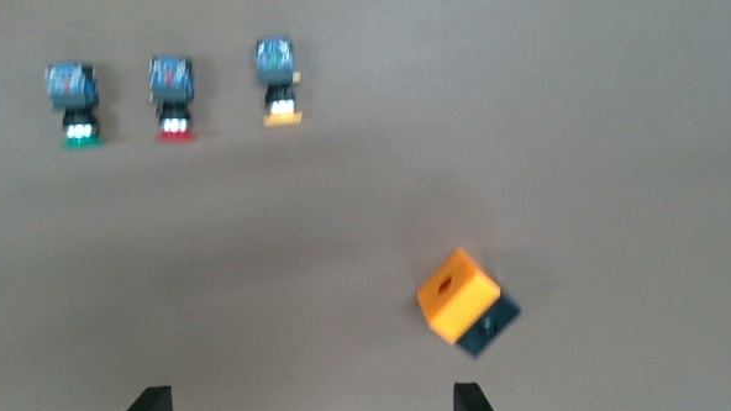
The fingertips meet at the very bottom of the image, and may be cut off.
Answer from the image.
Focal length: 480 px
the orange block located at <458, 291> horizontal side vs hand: Right.
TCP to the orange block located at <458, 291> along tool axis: 302 mm.
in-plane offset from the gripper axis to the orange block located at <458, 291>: Right by 125 mm, down by 47 mm.
